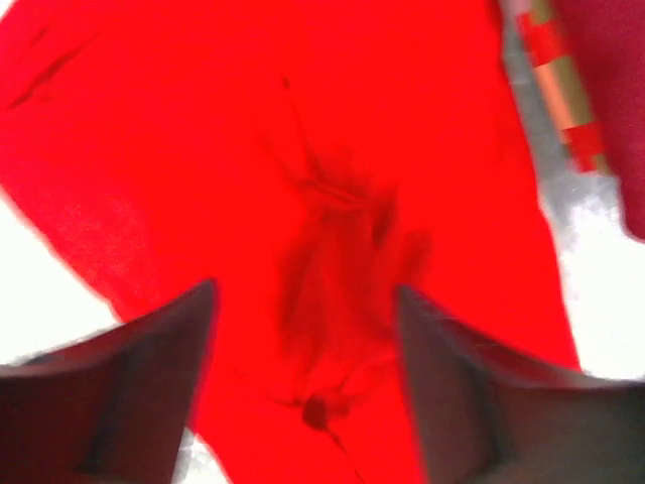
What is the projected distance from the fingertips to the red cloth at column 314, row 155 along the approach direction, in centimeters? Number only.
7.3

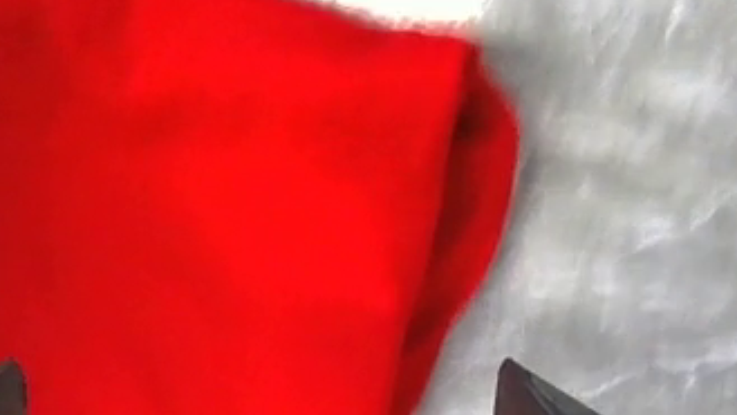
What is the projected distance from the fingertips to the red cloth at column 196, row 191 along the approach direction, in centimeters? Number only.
9.2

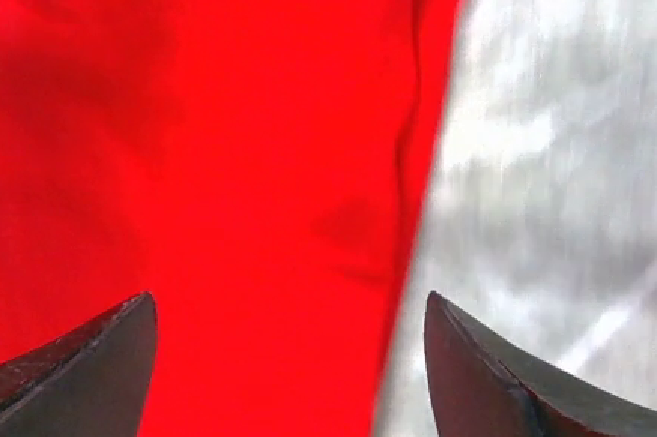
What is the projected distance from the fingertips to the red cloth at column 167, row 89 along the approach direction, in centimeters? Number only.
9.2

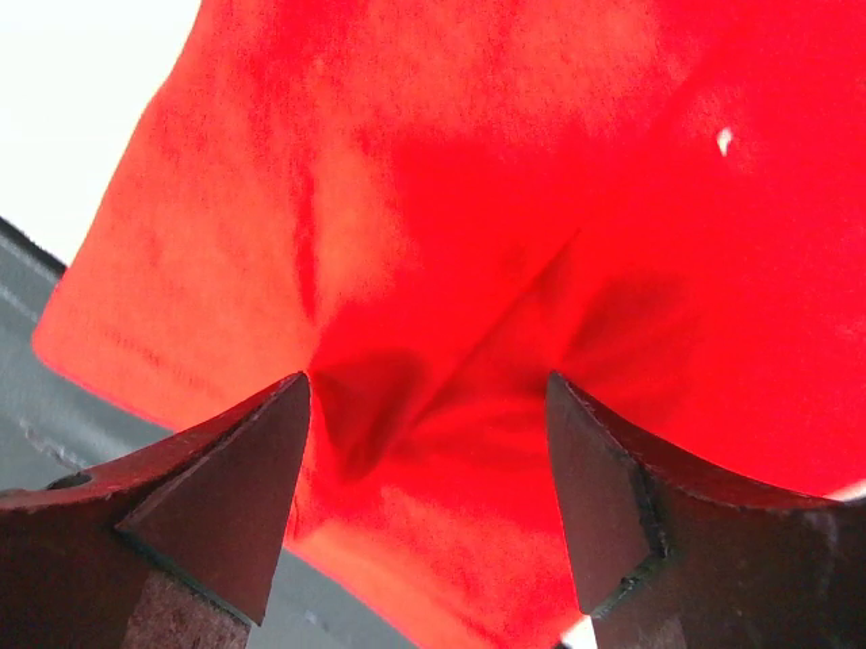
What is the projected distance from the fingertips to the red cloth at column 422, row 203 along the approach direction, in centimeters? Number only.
2.7

